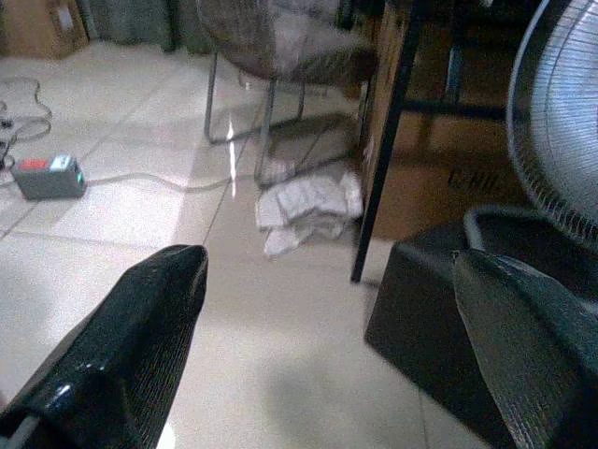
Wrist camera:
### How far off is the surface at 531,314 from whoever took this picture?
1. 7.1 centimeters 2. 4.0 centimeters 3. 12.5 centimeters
1

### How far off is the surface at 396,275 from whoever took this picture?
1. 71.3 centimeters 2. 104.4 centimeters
1

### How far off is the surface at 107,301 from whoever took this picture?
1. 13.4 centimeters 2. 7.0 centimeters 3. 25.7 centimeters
2

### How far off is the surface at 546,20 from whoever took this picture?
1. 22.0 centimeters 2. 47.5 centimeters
2

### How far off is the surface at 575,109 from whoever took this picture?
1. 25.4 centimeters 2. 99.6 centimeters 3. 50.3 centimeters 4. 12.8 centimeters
3

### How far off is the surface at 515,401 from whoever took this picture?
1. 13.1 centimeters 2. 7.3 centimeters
2

